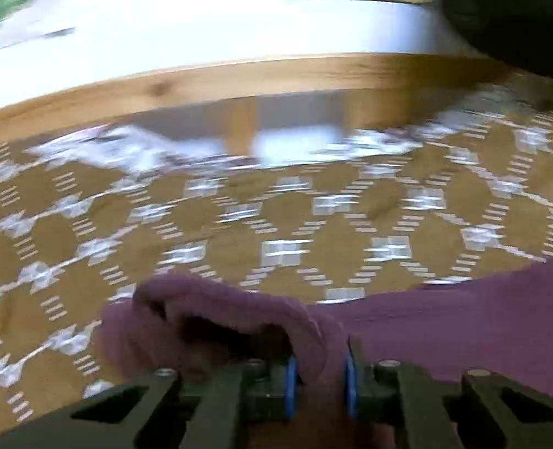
[request] Which is closer to where the photo was taken from, point <125, 135> or point <388, 179>?
[reply] point <388, 179>
[request] Give me the depth of point <151, 270>.
[reply] 39.4 centimeters
[request] What's the z-distance of point <125, 72> from the camera?
[reply] 53.1 centimeters
